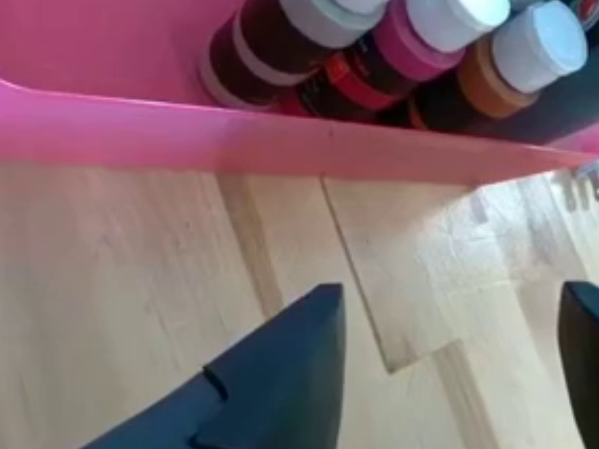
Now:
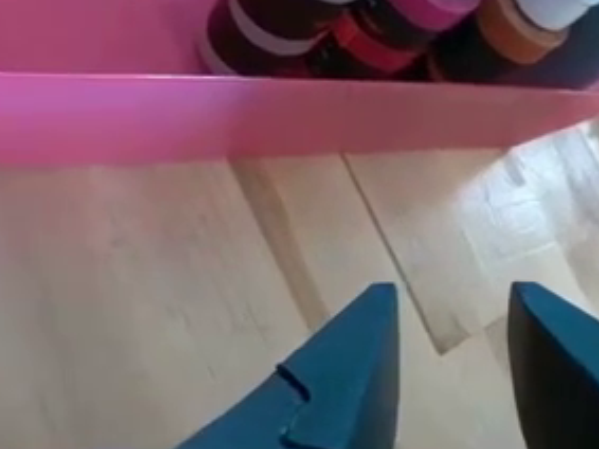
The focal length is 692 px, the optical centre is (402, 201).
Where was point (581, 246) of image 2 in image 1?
[531, 285]
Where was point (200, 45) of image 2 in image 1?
[201, 65]
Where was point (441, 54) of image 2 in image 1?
[421, 101]
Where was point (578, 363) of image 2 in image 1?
on the gripper
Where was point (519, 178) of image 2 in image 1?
[482, 216]
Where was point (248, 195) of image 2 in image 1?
[229, 208]
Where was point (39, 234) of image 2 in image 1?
[33, 225]
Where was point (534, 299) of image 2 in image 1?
on the gripper
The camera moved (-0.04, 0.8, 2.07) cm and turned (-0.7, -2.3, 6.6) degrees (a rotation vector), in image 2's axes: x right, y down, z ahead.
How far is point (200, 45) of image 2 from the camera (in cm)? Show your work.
In image 1: (201, 65)
Lens distortion: small
Corrected for the turn = (201, 65) rotated by (0.7, 2.3, -6.6) degrees = (216, 80)
Disparity in y = 80 − 45 = 35 px
Pixels from centre = 80 − 201 = -121 px
Depth = (focal length × move down − pixels from centre × move ahead) / disparity = (692 × 0.8 − (-121) × 2.07) / 35 = (553.6 − (-250.47)) / 35 = 804.07 / 35 = 23.0 cm
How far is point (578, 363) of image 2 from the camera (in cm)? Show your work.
In image 1: it moves with the camera, so can't triangulate
Depth by eye ≈ 7.6 cm
